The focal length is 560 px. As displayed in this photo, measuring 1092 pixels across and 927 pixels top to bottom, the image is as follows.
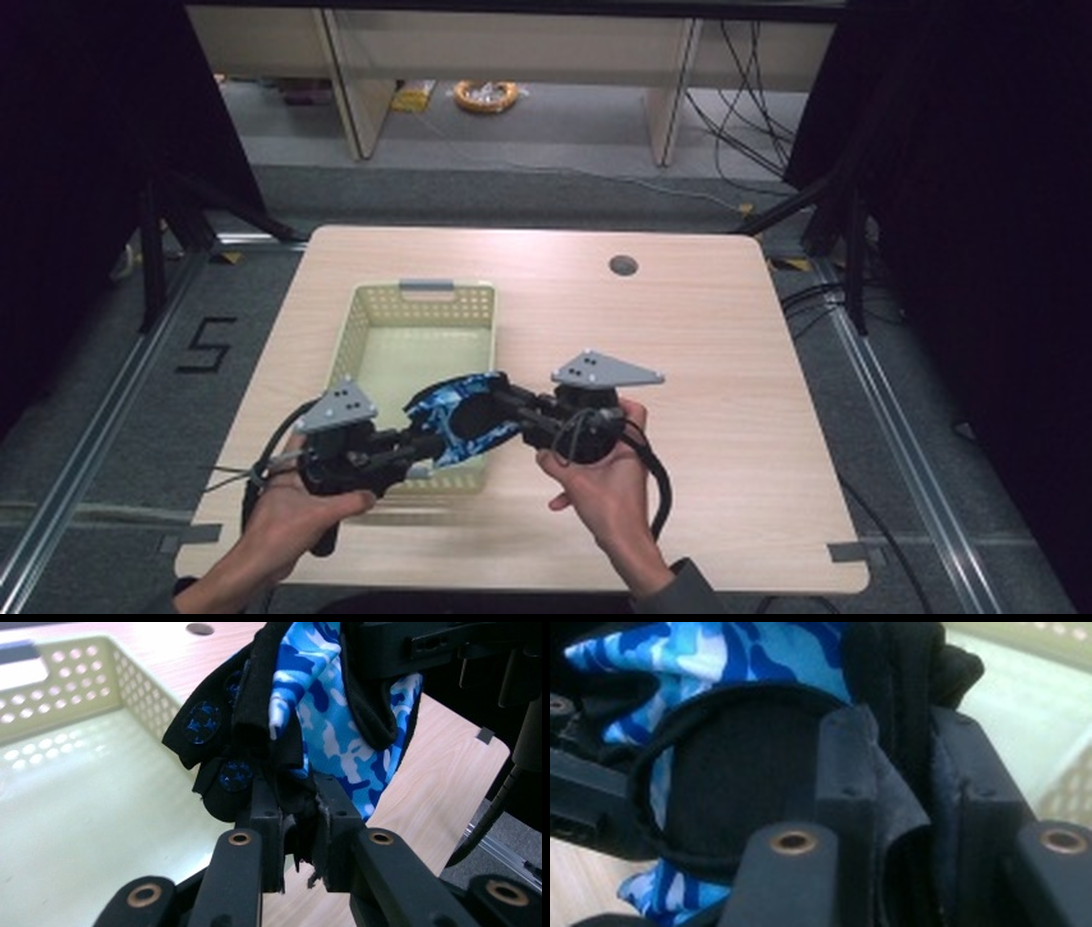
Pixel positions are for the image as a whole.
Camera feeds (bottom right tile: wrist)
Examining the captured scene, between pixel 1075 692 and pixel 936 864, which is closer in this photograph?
pixel 936 864

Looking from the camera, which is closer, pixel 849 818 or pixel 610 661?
pixel 849 818

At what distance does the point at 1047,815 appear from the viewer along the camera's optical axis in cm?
23.9

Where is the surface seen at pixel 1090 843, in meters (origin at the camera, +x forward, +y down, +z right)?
(0.067, 0.008, 0.032)

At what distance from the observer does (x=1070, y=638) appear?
36.4 cm

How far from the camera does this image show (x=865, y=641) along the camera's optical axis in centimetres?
9.7

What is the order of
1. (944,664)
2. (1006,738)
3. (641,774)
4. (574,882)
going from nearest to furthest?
(944,664)
(641,774)
(1006,738)
(574,882)

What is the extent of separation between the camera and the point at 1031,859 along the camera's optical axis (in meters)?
0.07

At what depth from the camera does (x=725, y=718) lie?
114 mm

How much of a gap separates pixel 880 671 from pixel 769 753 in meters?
0.03

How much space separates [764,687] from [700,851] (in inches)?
1.41

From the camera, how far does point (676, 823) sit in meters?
0.12

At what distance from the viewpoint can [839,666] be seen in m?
0.11

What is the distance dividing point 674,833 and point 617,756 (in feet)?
0.17

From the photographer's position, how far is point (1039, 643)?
0.39 meters

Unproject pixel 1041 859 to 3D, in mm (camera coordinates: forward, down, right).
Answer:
(65, 10, 25)

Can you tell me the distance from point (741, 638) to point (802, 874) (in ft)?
0.21
